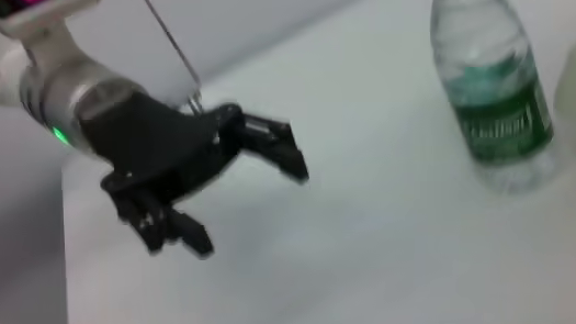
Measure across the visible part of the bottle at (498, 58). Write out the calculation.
Actual size ≈ 5.7 cm
Opposite edges: (442, 81), (530, 46)
Size in the image = √((530 - 442)² + (81 - 46)²) = 95 px
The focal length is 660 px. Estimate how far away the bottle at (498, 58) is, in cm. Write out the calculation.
Depth = focal length · actual size / size in the image = 660 · 5.7 / 95 = 39.6 cm
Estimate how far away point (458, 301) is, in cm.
40.0
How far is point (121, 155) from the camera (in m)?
0.402
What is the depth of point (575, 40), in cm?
58.6
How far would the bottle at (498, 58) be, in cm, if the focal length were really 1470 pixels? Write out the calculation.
Depth = focal length · actual size / size in the image = 1470 · 5.7 / 95 = 88.2 cm
